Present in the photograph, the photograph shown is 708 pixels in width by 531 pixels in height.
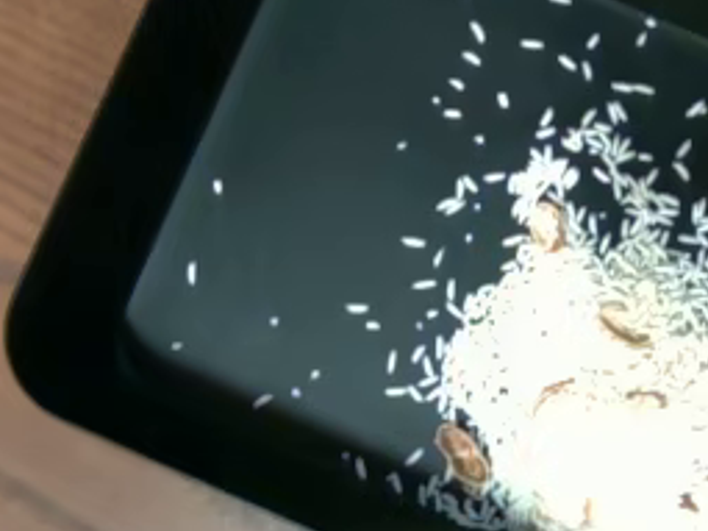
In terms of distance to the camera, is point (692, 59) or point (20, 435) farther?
point (20, 435)

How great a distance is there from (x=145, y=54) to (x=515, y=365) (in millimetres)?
137

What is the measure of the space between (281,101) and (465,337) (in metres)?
0.09

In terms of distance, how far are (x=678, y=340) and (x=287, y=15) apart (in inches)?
6.28

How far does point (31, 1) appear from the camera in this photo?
1.069 feet

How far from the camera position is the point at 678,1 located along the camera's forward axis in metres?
0.26

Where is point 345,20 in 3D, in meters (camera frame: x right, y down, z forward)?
(-0.001, -0.077, 0.296)

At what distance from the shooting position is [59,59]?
12.66 inches

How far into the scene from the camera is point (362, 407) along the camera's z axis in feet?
0.93

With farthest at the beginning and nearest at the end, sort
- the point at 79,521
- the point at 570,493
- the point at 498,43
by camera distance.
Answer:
1. the point at 79,521
2. the point at 498,43
3. the point at 570,493

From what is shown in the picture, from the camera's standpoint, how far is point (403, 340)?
0.28m

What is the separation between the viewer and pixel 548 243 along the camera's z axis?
0.27 m

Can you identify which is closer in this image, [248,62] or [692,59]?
[692,59]

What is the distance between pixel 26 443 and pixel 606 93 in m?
0.21

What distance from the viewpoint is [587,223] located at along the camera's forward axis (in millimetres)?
271

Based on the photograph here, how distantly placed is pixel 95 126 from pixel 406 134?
3.43 inches

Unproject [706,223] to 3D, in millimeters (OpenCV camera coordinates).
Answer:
(107, -13, 263)

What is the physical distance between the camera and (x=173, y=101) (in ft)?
0.94

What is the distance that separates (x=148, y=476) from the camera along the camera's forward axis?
302 mm

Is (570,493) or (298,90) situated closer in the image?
(570,493)

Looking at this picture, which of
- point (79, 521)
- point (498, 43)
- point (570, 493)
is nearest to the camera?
point (570, 493)

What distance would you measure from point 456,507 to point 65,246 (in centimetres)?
13.4

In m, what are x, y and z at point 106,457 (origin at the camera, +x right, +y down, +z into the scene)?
(-0.075, 0.061, 0.306)
